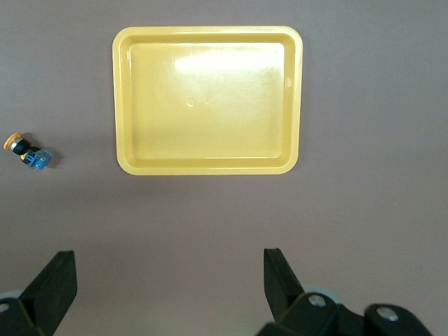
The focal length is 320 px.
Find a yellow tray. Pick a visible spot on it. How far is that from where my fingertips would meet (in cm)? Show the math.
Where the fingertips would meet: pixel (170, 255), depth: about 16.4 cm
Yellow tray: pixel (208, 96), depth: about 59.6 cm
Ahead = object depth - fingertip depth = 59.6 - 16.4 = 43.2 cm
Right of the fingertips: about 4.3 cm
Down from the fingertips: about -13.8 cm
Distance = sqrt(ahead^2 + right^2 + down^2) = sqrt(43.2^2 + 4.3^2 + (-13.8)^2) = 45.6 cm
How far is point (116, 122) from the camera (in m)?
0.583
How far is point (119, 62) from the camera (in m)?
0.565
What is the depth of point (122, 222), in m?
0.636
